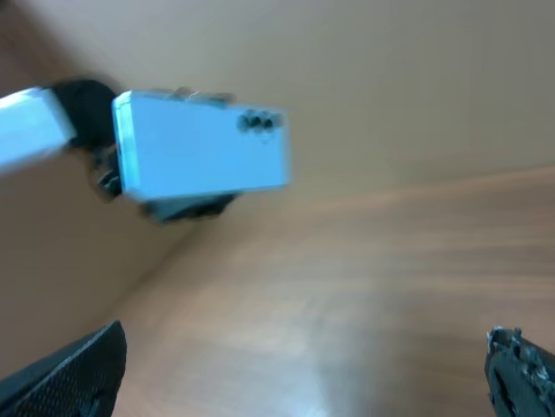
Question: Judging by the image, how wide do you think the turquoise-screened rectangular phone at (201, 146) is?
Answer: about 0.067 m

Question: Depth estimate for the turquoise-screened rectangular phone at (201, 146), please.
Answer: about 0.264 m

